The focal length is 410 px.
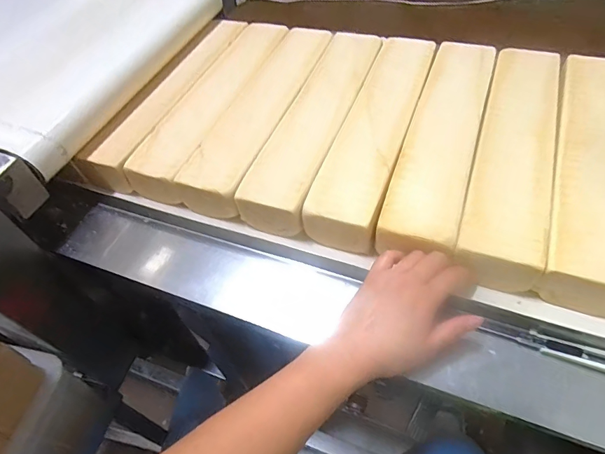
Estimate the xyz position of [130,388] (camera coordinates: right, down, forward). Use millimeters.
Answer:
(-503, 472, 1200)

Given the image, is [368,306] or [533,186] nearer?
[368,306]

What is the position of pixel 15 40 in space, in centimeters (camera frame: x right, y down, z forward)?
(-44.7, -29.1, 64.0)

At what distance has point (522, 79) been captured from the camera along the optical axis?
0.524 m

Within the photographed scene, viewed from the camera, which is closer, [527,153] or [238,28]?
[527,153]

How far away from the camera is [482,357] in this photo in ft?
1.185

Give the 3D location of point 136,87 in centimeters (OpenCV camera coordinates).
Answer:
(-23.3, -19.5, 57.7)

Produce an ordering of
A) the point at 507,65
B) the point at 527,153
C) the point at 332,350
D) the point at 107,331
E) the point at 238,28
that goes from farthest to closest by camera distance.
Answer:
the point at 238,28
the point at 107,331
the point at 507,65
the point at 527,153
the point at 332,350

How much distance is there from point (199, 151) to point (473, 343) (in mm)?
363

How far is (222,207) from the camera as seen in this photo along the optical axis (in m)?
0.477

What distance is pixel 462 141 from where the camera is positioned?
46.5cm

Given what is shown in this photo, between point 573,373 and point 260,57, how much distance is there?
0.552 m

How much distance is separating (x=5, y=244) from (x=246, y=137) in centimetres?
37.1

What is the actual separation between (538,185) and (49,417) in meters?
0.620

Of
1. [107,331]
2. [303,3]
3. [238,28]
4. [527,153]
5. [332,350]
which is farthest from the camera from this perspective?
[303,3]

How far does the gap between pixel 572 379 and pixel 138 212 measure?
0.481 metres

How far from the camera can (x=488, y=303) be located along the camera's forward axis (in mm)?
403

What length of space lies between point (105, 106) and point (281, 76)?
238 mm

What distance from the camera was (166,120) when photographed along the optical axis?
54.3 cm

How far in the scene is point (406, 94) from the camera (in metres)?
0.524

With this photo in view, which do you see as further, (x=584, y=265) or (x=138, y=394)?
(x=138, y=394)

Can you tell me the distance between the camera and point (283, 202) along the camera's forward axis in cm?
43.1

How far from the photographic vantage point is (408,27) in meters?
2.384
